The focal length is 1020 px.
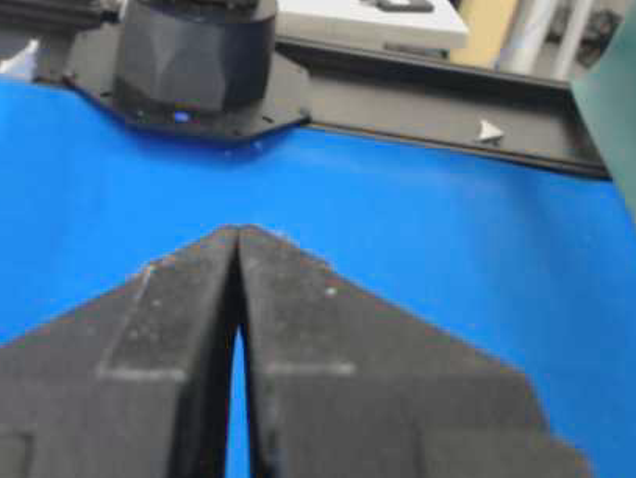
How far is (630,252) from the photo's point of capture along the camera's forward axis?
790mm

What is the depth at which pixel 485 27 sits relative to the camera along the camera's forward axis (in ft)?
8.720

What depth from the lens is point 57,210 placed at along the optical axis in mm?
656

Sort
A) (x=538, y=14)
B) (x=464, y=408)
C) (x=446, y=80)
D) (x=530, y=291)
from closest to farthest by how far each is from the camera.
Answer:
(x=464, y=408) → (x=530, y=291) → (x=446, y=80) → (x=538, y=14)

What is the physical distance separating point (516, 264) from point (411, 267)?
85 millimetres

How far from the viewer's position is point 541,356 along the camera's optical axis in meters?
0.654

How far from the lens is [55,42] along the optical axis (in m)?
0.856

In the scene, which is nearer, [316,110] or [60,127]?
[60,127]

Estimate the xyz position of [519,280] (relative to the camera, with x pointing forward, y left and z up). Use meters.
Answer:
(0.719, -0.140, -0.029)

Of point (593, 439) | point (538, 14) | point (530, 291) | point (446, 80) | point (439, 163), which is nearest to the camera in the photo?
point (593, 439)

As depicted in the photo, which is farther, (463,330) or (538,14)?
(538,14)

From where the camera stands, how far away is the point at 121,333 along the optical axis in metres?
0.091

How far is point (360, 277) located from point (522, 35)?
2.151m

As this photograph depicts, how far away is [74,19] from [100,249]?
1.081 feet

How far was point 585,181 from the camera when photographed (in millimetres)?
867

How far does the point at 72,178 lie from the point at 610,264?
396 mm

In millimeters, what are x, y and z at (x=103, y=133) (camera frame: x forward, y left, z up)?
(748, 160, 79)

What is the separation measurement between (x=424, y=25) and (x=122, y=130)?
0.533m

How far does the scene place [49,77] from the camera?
0.802 metres

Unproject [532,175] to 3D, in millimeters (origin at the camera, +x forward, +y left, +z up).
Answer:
(851, -176, 52)

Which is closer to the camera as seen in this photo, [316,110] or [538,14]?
[316,110]

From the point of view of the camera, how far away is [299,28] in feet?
3.753

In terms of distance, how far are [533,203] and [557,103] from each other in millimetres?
206
